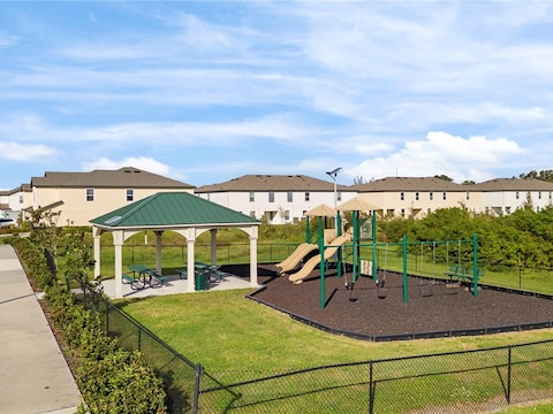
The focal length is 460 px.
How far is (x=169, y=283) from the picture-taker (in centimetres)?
2142

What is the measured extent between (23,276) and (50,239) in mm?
2661

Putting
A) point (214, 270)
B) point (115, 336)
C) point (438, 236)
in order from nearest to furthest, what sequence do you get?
point (115, 336) < point (214, 270) < point (438, 236)

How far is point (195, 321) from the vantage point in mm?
14509

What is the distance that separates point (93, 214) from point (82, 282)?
127 feet

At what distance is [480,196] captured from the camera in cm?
7214

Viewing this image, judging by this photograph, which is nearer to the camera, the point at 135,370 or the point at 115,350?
the point at 135,370

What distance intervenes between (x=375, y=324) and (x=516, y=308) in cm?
590

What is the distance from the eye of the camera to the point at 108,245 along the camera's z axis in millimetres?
33923

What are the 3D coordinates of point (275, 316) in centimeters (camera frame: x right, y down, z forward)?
(-3, 365, 1531)

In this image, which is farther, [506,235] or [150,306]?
[506,235]

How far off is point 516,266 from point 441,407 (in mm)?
20970

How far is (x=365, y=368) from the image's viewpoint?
1021 cm

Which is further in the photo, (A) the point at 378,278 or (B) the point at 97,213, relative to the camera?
(B) the point at 97,213

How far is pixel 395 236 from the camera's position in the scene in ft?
127

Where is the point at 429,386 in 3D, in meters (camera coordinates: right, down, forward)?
(2.95, 3.50, 9.14)

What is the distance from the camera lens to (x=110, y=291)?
19474 millimetres

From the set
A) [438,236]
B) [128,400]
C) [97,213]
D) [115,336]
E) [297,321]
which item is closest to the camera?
[128,400]

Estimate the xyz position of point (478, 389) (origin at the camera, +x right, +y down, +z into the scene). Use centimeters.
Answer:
(391, 354, 919)

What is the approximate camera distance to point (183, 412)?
712 centimetres

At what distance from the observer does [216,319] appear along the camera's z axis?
48.8 ft

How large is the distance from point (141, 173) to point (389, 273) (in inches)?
1571

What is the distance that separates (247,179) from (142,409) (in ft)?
174
